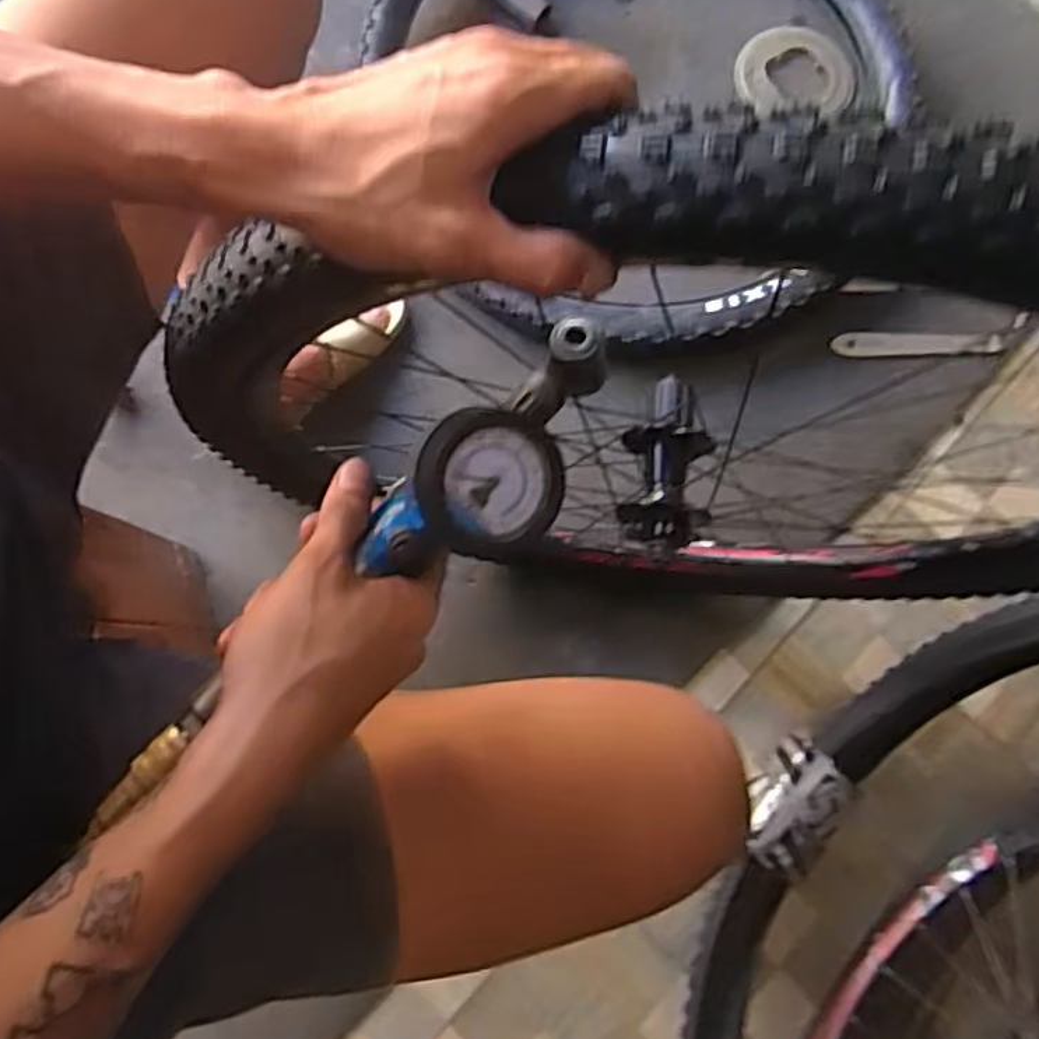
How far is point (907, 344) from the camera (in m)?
0.98
